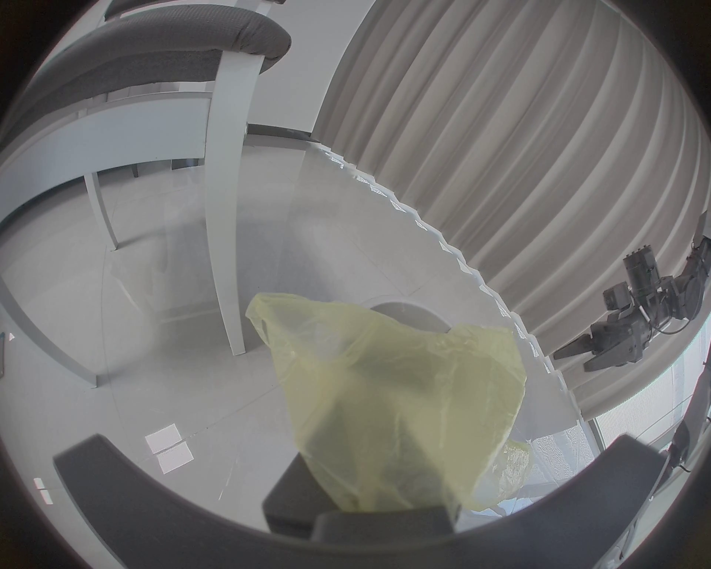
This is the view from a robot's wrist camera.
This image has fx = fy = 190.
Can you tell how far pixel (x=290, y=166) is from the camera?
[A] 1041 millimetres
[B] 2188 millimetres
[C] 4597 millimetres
[A] 1041 millimetres
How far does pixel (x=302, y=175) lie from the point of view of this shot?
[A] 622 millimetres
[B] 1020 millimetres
[B] 1020 millimetres
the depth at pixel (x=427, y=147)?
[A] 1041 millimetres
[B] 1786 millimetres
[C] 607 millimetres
[A] 1041 millimetres
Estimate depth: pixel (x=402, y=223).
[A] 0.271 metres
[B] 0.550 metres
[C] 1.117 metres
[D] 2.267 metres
[C] 1.117 metres
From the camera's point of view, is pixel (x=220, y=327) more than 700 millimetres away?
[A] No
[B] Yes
[A] No
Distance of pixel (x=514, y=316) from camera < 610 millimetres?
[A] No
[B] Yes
[A] No
